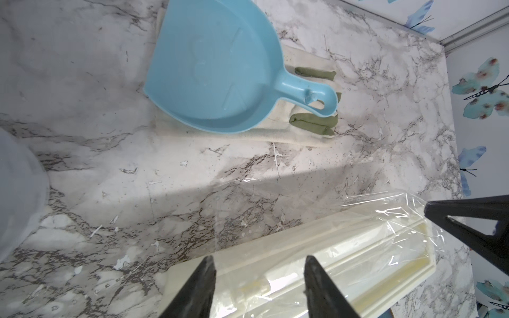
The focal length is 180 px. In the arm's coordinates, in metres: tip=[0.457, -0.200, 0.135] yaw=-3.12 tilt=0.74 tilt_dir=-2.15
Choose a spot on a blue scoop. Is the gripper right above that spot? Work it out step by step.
Blue scoop: pixel (220, 78)
Where the gripper would land: (209, 222)
Gap right in the image ≈ 0.004 m
Gap up in the image ≈ 0.151 m
Image right, in the arm's axes = (cos(yaw), sin(yaw)) = (cos(-3.12), sin(-3.12)) = (-1.000, -0.022)
Image up, in the arm's axes = (-sin(yaw), cos(yaw)) = (0.022, -1.000)
Move = gap right × image right + gap up × image up = 0.004 × (-1.000, -0.022) + 0.151 × (0.022, -1.000) = (-0.001, -0.151) m
Target = tip + move = (0.457, -0.200) + (-0.001, -0.151) = (0.456, -0.351) m
Distance to move = √((-0.001)² + (-0.151)²) = 0.151 m
Lined up (within 0.02 m)? 0.151 ≥ 0.02, so no
